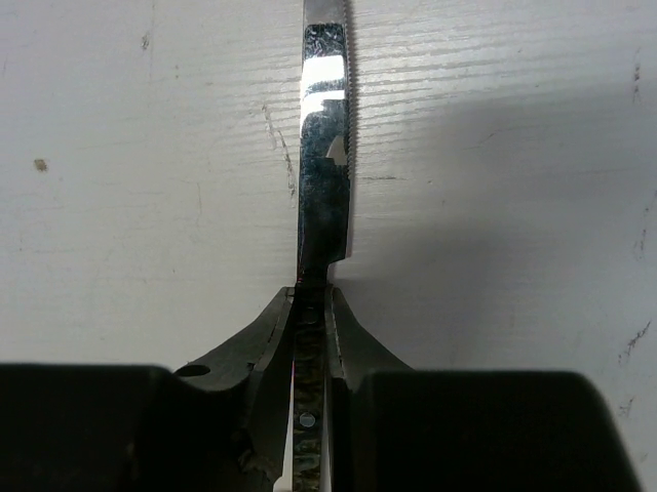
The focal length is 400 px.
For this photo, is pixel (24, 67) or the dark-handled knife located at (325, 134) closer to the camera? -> dark-handled knife located at (325, 134)
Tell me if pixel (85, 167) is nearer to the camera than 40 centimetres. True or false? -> true
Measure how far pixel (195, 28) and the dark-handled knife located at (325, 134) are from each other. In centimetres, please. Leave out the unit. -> 5.9
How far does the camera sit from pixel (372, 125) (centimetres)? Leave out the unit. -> 13.0
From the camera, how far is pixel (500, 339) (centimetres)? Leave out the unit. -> 14.0
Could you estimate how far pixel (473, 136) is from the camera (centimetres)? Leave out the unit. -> 12.4
